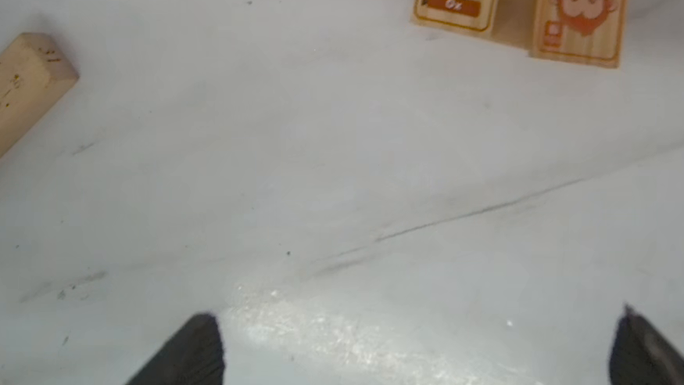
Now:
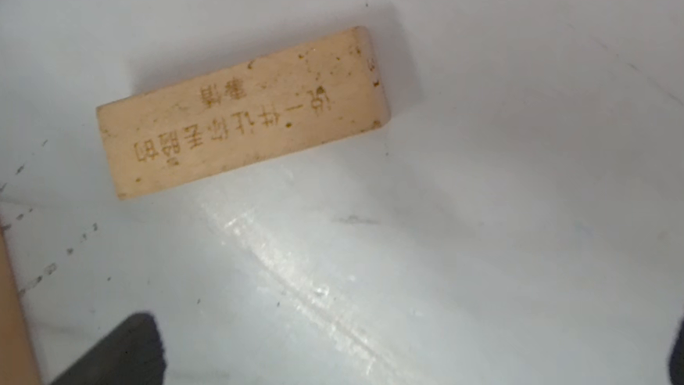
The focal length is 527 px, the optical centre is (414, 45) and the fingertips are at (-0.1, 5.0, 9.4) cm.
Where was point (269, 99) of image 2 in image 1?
out of view
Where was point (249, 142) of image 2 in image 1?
out of view
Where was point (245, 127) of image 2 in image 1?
out of view
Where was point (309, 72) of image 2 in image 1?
[7, 69]
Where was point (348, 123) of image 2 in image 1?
[43, 87]
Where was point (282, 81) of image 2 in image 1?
out of view
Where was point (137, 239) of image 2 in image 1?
out of view
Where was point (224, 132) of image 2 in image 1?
out of view
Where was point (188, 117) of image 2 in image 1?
out of view
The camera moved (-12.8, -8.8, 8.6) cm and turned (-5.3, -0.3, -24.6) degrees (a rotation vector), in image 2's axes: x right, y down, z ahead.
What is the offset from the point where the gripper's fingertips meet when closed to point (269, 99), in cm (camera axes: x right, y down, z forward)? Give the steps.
Same point in image 1: out of view, so can't triangulate
Estimated depth ≈ 13.4 cm
Right of the camera = (x - centre x) * depth / focal length = (269 - 414) * 13.4 / 527 = -3.7 cm
Down from the camera = (y - centre y) * depth / focal length = (99 - 45) * 13.4 / 527 = 1.4 cm
From the fingertips = (right, down, depth) - fingertips = (-3.7, 1.4, 13.4) - (-0.1, 5.0, 9.4) = (-3.6, -3.6, 4.0) cm
Would the fingertips close on that exact spot? no
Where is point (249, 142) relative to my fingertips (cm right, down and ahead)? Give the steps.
Same point in image 1: out of view, so can't triangulate
Estimated depth ≈ 13.6 cm
Right of the camera ≈ -4.2 cm
Down from the camera ≈ 2.3 cm
From the fingertips = (right, down, depth) - fingertips = (-4.2, 2.3, 13.6) - (-0.1, 5.0, 9.4) = (-4.1, -2.7, 4.2) cm
Would the fingertips close on that exact spot? no
